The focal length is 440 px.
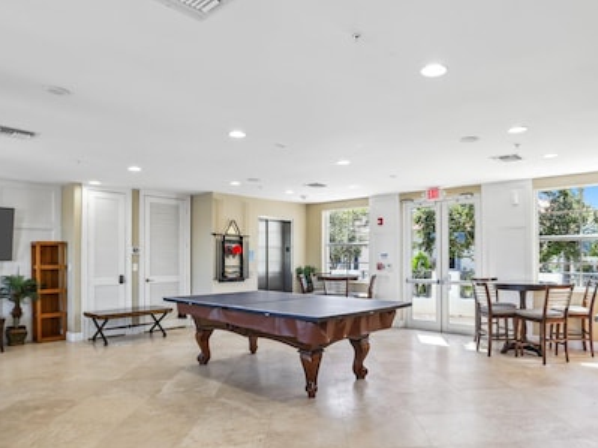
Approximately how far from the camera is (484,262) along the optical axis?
680 centimetres

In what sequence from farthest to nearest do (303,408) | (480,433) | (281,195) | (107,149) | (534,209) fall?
(281,195) > (534,209) > (107,149) > (303,408) > (480,433)

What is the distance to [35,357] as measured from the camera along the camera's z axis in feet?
19.9

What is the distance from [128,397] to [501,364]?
13.4 ft

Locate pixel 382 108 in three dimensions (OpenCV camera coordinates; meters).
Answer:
(0.66, -0.88, 3.40)

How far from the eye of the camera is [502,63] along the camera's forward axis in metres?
2.56

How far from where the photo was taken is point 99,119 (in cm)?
391

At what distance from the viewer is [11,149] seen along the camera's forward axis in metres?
5.03

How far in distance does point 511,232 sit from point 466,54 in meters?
4.74

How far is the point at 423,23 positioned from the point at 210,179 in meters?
5.04

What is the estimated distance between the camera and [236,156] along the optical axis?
5238 millimetres

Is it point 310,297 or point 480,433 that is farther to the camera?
point 310,297

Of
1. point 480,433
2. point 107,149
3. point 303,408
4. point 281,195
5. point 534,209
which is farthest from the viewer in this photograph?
point 281,195

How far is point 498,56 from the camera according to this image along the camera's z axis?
247 centimetres

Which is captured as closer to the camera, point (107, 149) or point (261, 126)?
point (261, 126)

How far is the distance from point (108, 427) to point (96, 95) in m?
2.50

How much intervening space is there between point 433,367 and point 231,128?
11.3 feet

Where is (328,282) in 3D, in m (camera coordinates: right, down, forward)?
(0.65, 1.22, 9.05)

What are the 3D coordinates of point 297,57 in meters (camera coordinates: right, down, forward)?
(0.00, -0.95, 2.60)

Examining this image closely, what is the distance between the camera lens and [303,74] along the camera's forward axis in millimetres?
2825

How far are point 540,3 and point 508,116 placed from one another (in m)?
1.67

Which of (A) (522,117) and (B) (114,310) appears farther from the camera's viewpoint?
(B) (114,310)

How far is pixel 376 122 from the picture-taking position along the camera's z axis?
3.76 m
